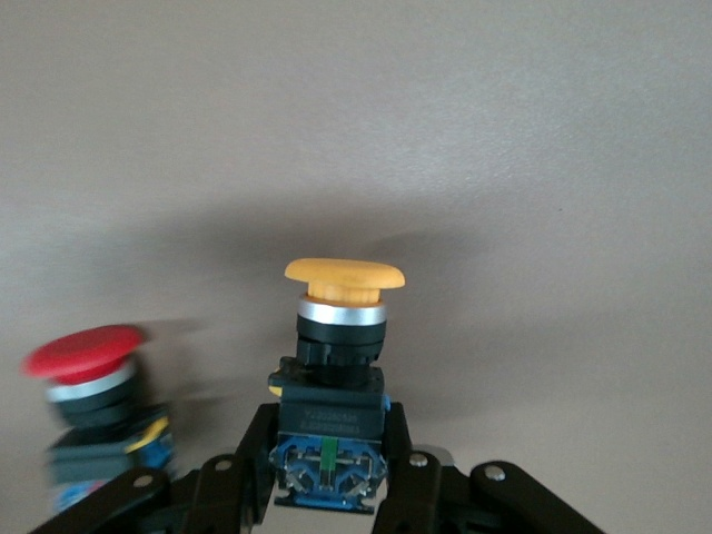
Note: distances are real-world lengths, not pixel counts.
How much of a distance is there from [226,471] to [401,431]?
0.175 ft

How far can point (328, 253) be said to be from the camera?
0.179 m

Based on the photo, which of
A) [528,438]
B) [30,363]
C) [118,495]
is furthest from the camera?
[528,438]

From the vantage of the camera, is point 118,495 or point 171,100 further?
point 171,100

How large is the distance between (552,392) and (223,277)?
150 millimetres

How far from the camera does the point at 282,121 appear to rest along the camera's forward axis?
0.170 m

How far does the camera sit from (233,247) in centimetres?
17.9

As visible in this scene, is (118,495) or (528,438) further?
(528,438)

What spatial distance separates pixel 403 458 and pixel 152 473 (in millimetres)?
66

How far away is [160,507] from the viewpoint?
0.105 m

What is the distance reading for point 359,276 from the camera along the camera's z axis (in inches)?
5.36

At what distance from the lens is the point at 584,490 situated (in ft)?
0.636

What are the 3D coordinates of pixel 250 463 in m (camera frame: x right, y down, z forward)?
(-0.030, 0.055, 0.121)

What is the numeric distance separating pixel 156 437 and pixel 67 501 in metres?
0.038

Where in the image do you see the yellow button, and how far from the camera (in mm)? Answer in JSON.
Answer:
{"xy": [339, 324], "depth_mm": 135}

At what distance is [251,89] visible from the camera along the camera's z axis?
0.552ft

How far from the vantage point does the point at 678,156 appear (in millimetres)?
169

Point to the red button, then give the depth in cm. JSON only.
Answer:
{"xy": [85, 372], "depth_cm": 16.2}

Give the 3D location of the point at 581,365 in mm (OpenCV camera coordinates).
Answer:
(96, 42, 184)
